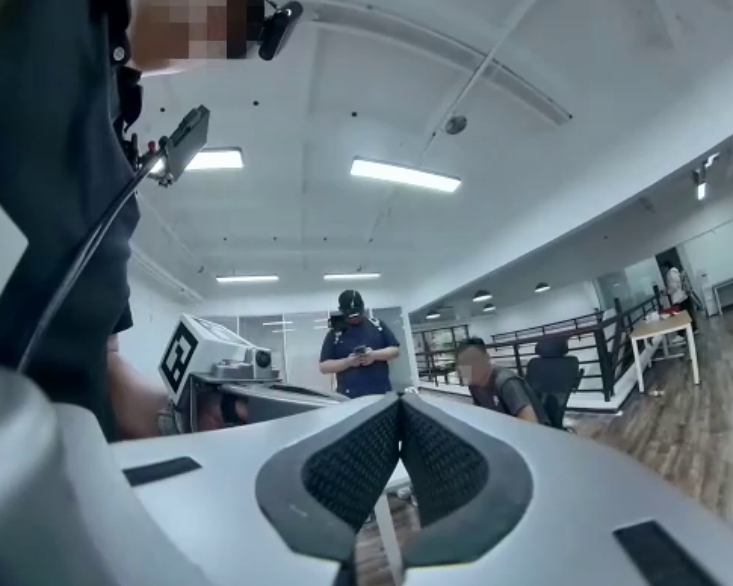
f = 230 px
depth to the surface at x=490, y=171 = 2.9 m
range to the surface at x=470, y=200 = 3.5 m
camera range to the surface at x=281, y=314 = 5.3 m
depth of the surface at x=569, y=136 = 1.7 m
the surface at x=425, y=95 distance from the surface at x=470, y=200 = 2.1 m
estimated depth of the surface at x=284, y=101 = 1.9 m
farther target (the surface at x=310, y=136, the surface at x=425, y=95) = the surface at x=310, y=136
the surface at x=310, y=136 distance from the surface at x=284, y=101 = 0.5 m
